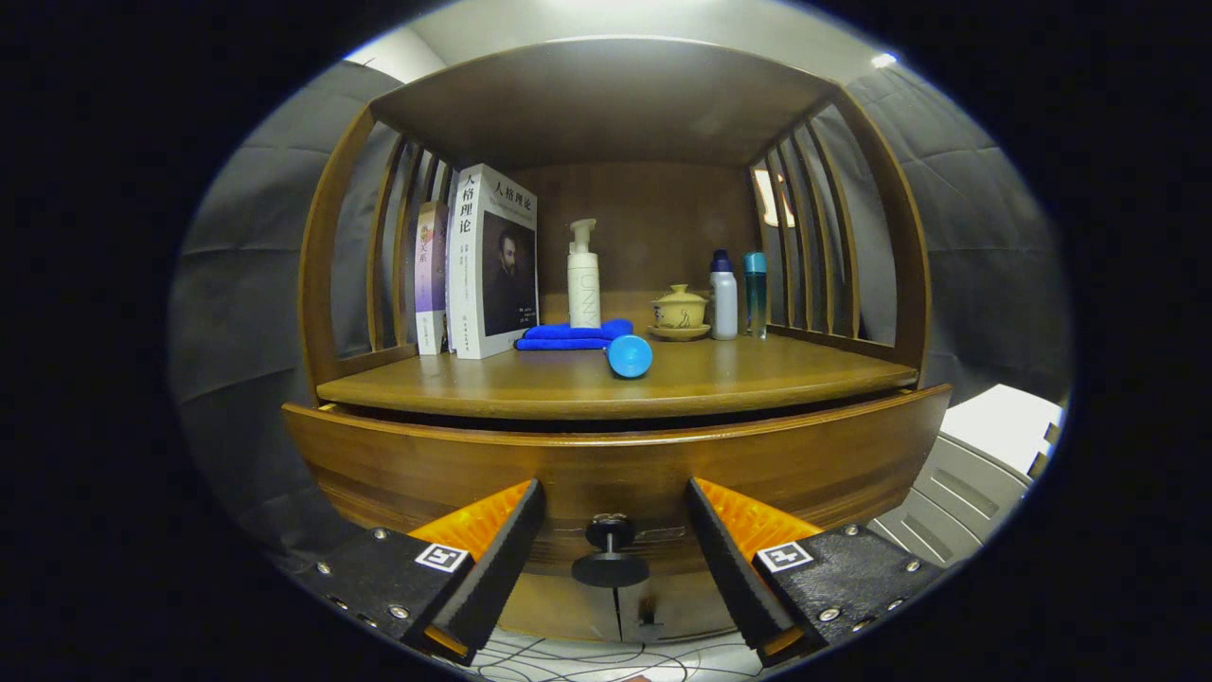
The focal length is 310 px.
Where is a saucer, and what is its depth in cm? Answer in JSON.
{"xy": [679, 334], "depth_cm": 40.1}
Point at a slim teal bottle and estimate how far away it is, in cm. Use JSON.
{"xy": [755, 259], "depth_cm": 40.8}
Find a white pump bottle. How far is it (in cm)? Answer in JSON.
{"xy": [582, 261], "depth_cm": 40.4}
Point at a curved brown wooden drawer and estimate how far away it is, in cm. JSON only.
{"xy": [827, 462], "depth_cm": 14.2}
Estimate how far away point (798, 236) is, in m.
0.350
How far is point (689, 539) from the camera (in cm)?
14.8
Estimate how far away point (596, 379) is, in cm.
23.0
